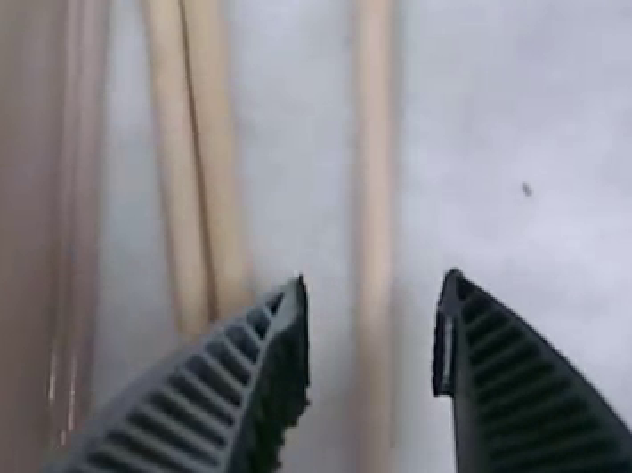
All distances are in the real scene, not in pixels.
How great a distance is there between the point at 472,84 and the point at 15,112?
7.0 cm

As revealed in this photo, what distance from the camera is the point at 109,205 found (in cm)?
14.4

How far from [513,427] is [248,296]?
6.0 centimetres

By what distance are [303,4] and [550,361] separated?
0.065m

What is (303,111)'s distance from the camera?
134 millimetres

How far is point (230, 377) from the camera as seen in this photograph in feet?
0.356

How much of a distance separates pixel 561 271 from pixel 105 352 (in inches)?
3.31

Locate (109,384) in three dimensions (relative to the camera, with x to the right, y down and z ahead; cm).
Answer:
(-3.9, 2.8, 15.7)

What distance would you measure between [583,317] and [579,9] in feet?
0.173

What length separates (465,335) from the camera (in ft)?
0.376

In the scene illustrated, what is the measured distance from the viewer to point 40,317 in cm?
13.8

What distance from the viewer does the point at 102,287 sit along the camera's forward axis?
0.151m

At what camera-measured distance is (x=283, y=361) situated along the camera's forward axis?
0.391 feet

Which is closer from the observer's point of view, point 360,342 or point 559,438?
point 559,438

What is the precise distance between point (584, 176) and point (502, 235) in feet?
0.054

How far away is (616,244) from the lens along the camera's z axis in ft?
0.441

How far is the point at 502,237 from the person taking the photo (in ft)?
0.446

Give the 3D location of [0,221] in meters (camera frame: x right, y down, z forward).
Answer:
(-0.046, -0.002, 0.120)

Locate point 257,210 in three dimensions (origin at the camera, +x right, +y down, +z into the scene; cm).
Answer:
(-1.0, -0.5, 14.2)

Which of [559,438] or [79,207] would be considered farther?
[79,207]

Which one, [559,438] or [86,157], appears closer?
[559,438]
